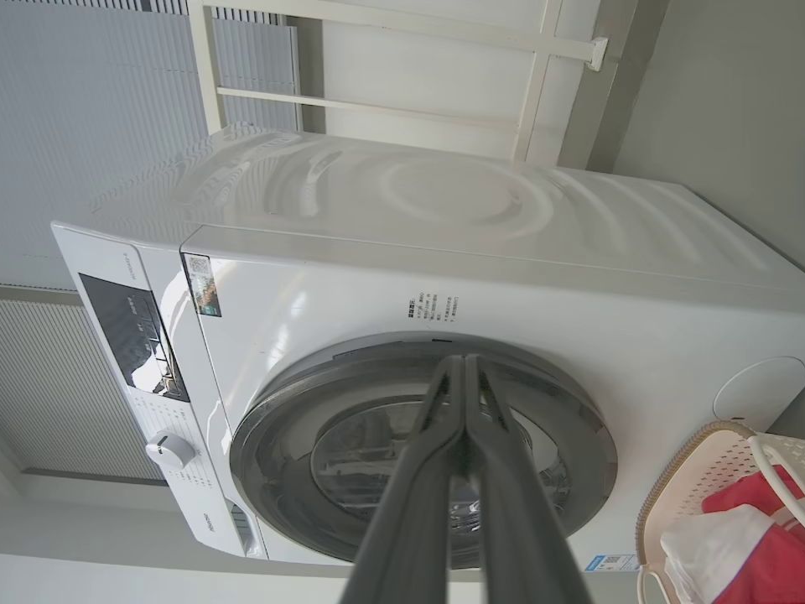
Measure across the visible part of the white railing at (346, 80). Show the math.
Real size ≈ 86.9 cm
Edges: (199, 80), (543, 80)
Size in pixels = 543 - 199 = 344 px
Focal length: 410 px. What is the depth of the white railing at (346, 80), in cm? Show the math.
Distance = focal length · real size / size in pixels = 410 · 86.9 / 344 = 103.6 cm
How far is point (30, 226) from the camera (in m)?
1.26
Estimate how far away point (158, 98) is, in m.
1.08
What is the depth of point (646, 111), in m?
0.94
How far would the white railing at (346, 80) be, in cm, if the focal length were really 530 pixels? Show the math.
Distance = focal length · real size / size in pixels = 530 · 86.9 / 344 = 133.9 cm
